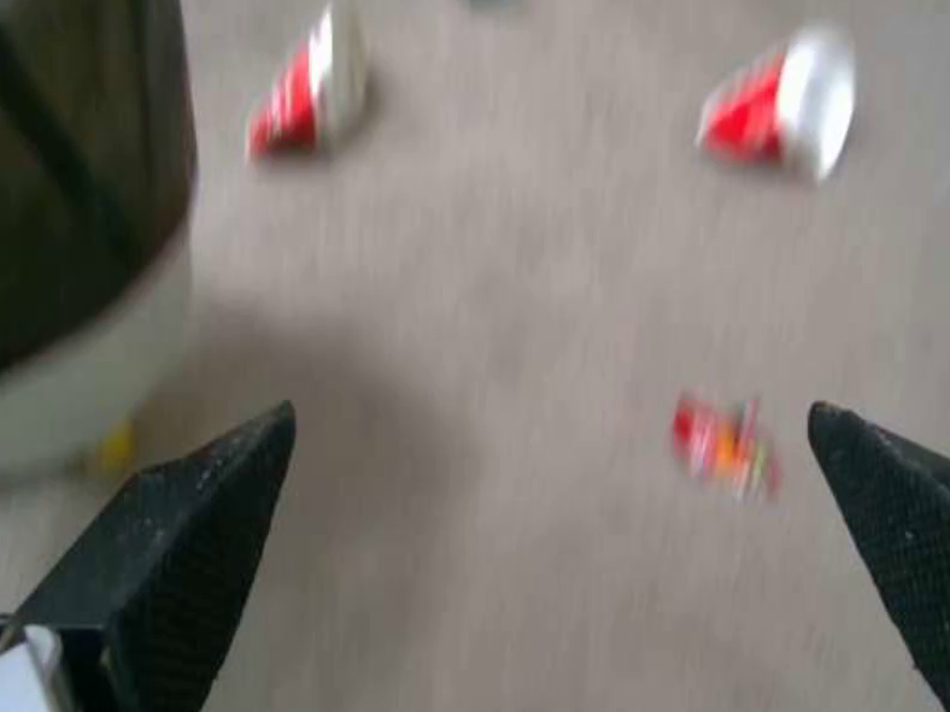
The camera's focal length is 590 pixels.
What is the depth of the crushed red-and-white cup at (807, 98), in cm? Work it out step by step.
True size ≈ 10.4 cm
Edge pixels: (731, 77), (852, 111)
Size in the image = √((852 − 731)² + (111 − 77)²) = 126 px
Distance from the camera = focal length × true size / size in the image = 590 × 10.4 / 126 = 48.7 cm
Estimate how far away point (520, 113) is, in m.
0.53
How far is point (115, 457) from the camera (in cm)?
38.8
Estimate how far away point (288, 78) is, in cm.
54.0
